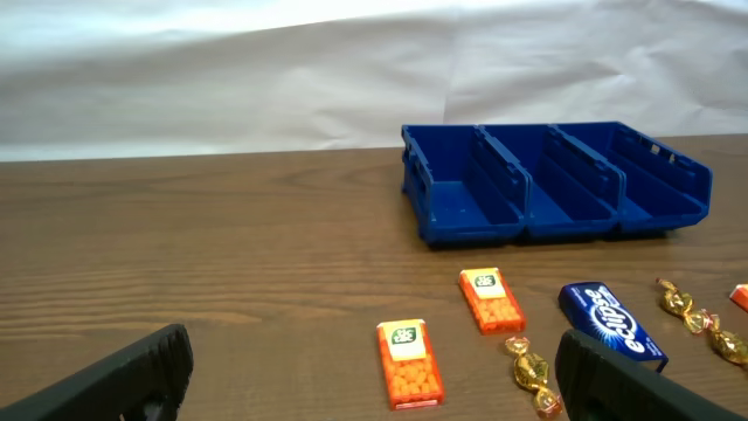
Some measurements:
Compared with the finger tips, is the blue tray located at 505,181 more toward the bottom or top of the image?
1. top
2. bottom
1.
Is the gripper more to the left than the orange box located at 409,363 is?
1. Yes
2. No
1.
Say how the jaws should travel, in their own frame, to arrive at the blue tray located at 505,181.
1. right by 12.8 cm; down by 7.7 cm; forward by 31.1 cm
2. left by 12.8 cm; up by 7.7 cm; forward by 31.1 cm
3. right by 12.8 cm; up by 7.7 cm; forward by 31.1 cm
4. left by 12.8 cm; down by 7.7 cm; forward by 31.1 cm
1.
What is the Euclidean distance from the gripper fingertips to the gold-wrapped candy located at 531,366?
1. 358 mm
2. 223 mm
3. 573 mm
2.
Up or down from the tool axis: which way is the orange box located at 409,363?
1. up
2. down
2.
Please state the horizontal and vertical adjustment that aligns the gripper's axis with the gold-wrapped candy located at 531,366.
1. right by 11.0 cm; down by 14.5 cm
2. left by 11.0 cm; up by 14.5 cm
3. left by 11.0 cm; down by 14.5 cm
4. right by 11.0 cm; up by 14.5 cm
1.
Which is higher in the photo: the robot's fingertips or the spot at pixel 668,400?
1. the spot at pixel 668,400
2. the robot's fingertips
2.
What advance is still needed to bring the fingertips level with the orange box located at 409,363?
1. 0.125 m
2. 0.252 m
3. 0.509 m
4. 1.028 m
1.
